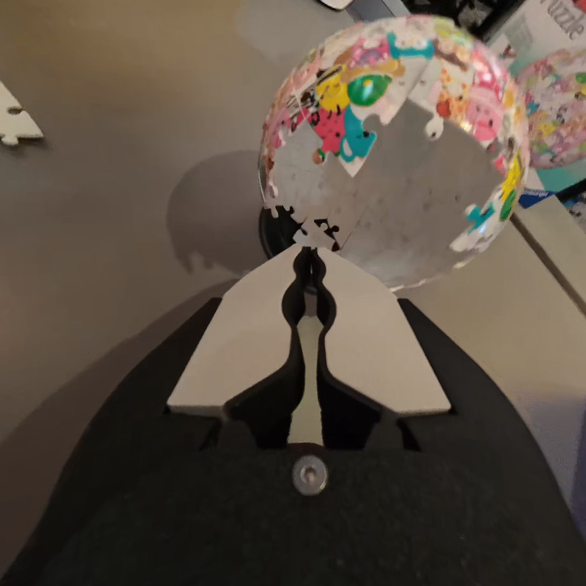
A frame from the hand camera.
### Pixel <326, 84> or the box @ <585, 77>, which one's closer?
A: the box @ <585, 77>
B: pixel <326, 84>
B

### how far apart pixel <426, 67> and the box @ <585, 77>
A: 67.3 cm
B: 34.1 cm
B

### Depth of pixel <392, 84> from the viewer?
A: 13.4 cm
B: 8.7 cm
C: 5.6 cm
B

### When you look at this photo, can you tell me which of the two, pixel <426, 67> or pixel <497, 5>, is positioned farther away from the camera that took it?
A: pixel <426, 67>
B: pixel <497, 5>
B

